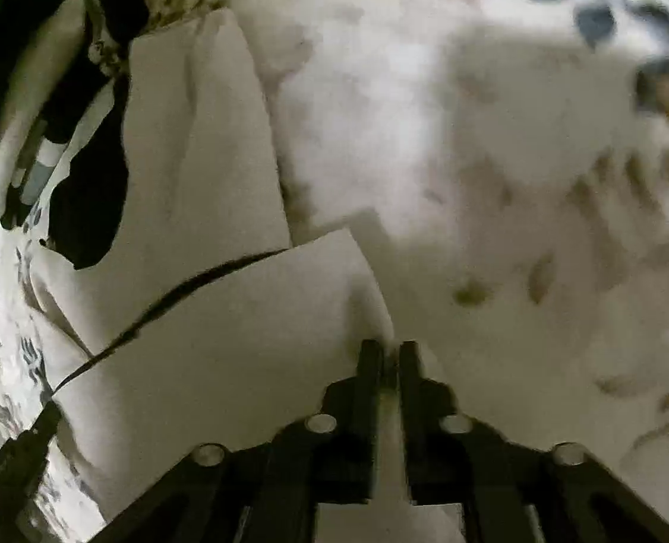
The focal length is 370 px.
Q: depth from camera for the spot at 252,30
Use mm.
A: 177 mm
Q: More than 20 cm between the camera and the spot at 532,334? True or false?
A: False
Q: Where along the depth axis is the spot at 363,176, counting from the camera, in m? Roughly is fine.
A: 0.16 m
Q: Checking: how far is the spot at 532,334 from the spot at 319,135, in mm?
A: 131 mm
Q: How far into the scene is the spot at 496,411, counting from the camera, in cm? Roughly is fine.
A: 14 cm
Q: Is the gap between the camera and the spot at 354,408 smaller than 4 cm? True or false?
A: False
